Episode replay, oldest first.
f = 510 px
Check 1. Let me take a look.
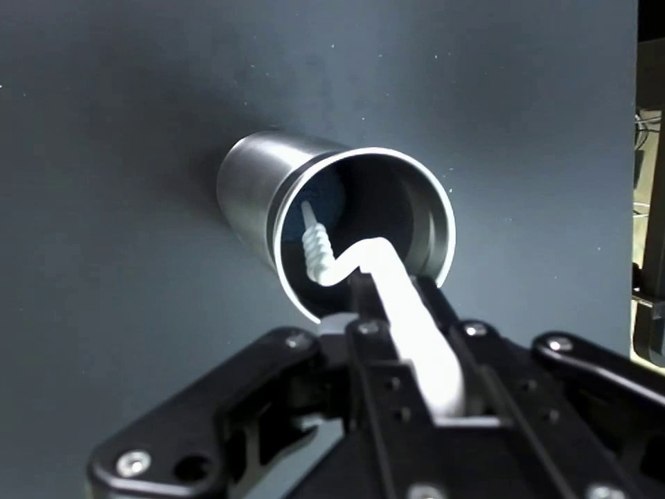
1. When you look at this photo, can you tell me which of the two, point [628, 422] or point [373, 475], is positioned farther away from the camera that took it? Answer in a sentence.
Comparing point [628, 422] with point [373, 475], the object at greater depth is point [628, 422].
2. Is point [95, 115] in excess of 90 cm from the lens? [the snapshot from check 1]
Nope
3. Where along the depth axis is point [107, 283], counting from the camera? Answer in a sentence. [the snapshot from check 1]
Point [107, 283] sits 41.8 cm from the camera.
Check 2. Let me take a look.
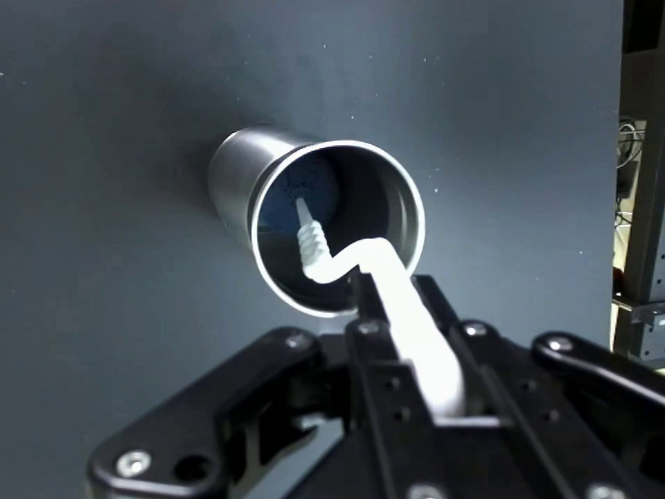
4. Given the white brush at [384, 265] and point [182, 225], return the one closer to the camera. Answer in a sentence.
Comparing how far the white brush at [384, 265] and point [182, 225] are from the camera, the nearer is the white brush at [384, 265].
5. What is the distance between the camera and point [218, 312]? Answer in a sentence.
Point [218, 312] lies at roughly 47.0 cm from the camera.
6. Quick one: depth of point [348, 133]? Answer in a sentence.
The range from the camera to point [348, 133] is 46.5 cm.
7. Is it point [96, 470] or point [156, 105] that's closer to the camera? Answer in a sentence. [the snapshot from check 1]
Comparing point [96, 470] with point [156, 105], the nearer to the camera is point [96, 470].
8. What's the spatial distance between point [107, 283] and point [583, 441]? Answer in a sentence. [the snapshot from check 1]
As the crow flies, point [107, 283] to point [583, 441] is 40.6 cm.
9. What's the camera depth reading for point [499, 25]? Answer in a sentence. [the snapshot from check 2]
Along the camera's viewing axis, point [499, 25] is 48.2 cm out.
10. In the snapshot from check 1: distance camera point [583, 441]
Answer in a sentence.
The distance between the lens and point [583, 441] is 8.3 cm.
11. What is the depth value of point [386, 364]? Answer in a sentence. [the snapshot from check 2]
Along the camera's viewing axis, point [386, 364] is 10.6 cm out.
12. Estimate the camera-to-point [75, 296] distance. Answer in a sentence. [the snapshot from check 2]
The estimated depth of point [75, 296] from the camera is 42.9 cm.
